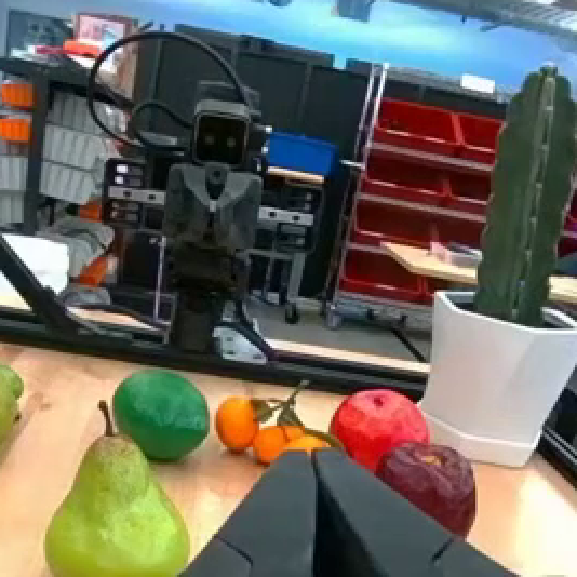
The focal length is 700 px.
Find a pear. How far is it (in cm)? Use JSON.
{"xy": [117, 532], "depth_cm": 35.1}
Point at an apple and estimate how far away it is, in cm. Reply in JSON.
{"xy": [424, 470], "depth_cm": 42.8}
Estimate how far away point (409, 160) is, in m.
4.437
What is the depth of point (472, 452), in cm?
65.4
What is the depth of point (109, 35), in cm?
331.7
